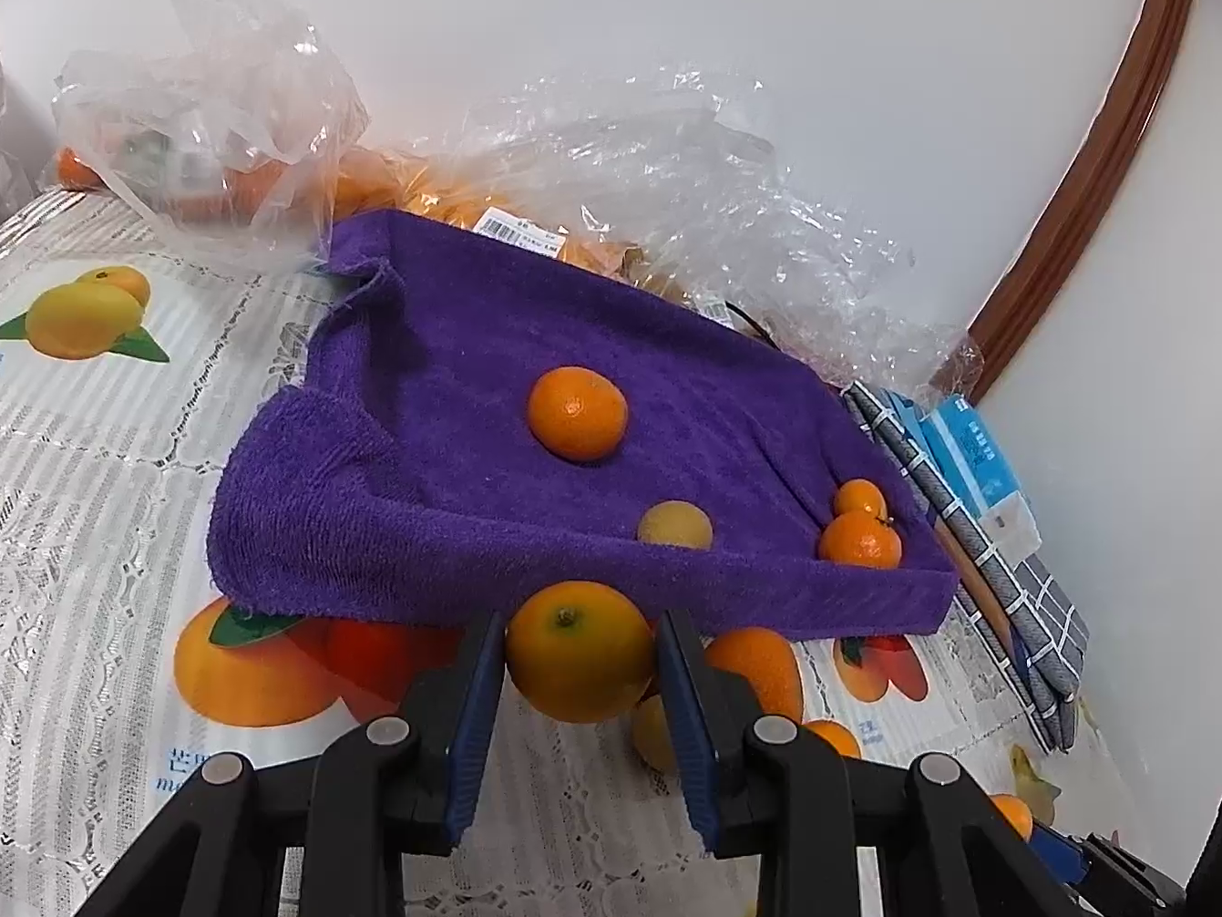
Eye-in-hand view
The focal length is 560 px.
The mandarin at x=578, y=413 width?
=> 4.1 cm
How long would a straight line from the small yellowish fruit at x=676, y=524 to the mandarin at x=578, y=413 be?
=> 5.7 cm
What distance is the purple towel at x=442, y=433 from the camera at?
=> 20.5 cm
